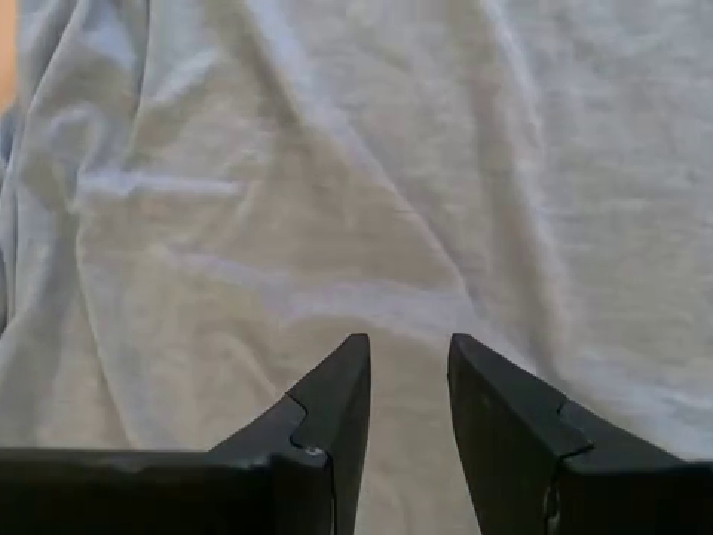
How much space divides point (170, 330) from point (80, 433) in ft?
0.234

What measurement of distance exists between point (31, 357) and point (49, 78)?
0.477 feet

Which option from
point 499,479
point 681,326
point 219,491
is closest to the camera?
point 219,491

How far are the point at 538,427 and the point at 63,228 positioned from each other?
252 mm

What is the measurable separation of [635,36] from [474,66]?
0.065 meters

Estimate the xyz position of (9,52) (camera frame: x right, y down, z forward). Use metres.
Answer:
(-0.186, -0.115, 0.254)

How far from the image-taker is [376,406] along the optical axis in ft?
0.689

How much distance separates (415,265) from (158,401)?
13.8cm

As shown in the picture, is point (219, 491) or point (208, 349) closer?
point (219, 491)

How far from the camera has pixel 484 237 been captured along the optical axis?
0.205 meters

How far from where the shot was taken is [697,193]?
19.1 cm

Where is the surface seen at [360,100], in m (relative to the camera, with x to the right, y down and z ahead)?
(0.002, -0.075, 0.218)

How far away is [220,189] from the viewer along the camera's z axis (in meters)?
0.227

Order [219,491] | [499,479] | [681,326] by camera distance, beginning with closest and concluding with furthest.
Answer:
[219,491] → [499,479] → [681,326]

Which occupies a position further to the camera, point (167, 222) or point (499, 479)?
point (167, 222)

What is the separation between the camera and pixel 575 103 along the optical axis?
202 mm

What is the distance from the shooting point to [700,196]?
0.627 ft

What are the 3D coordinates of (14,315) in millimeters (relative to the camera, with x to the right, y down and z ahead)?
(-178, 25, 245)

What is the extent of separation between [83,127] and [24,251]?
0.072 metres

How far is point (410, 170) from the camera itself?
212 mm

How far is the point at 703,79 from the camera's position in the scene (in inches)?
7.61

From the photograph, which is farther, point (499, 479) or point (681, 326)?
point (681, 326)

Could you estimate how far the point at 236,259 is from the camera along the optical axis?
0.735 ft
